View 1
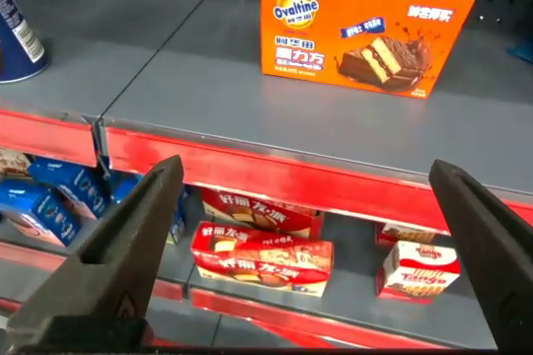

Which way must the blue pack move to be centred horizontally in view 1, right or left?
Right

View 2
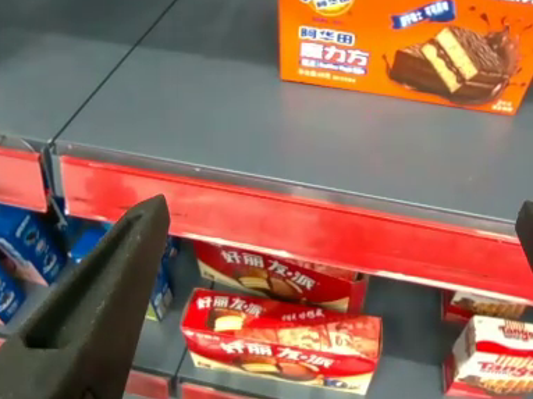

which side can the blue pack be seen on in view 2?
Left

